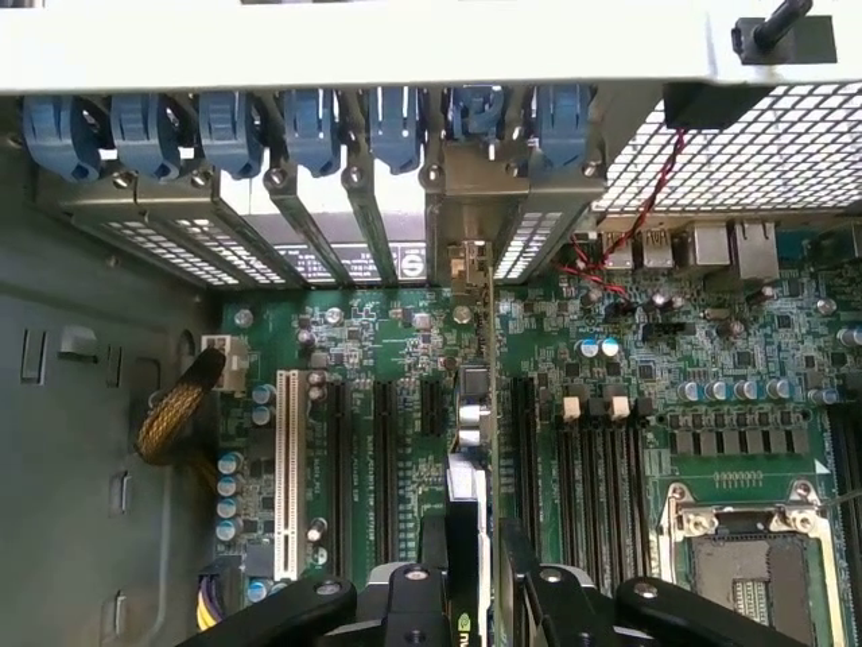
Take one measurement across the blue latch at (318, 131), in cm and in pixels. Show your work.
Actual span ≈ 1.2 cm
Opposite edges: (286, 135), (337, 130)
Span in pixels = √((337 − 286)² + (135 − 130)²) = 51 px
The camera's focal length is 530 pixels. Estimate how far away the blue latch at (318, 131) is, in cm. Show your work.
Depth = focal length × actual span / span in pixels = 530 × 1.2 / 51 = 12.5 cm
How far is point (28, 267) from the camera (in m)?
0.136
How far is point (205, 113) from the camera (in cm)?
12.2
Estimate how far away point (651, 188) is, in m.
0.188
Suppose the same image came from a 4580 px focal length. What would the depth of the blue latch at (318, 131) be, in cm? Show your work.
Depth = focal length × actual span / span in pixels = 4580 × 1.2 / 51 = 107.8 cm
